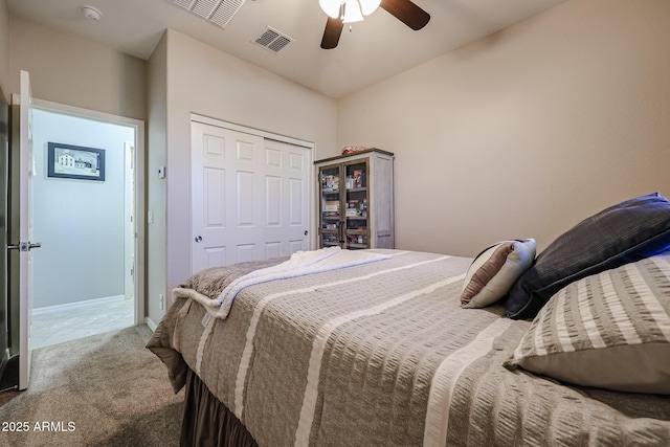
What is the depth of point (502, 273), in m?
0.927
